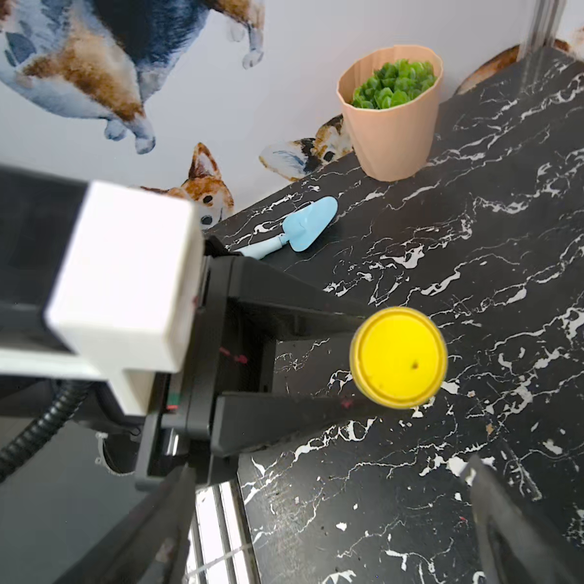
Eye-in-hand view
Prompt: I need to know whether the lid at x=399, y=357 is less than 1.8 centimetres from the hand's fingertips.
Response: no

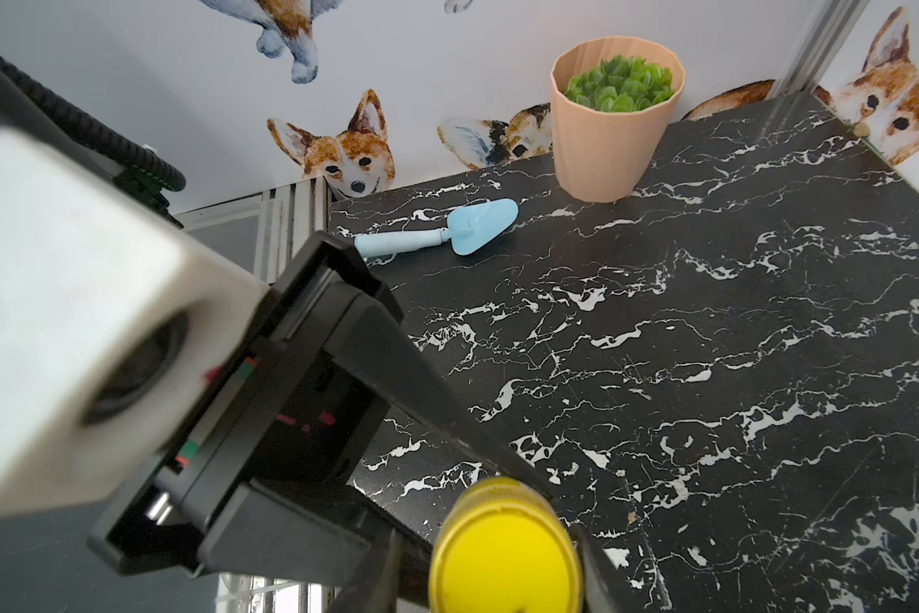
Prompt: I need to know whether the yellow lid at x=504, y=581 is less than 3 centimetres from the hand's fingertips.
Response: yes

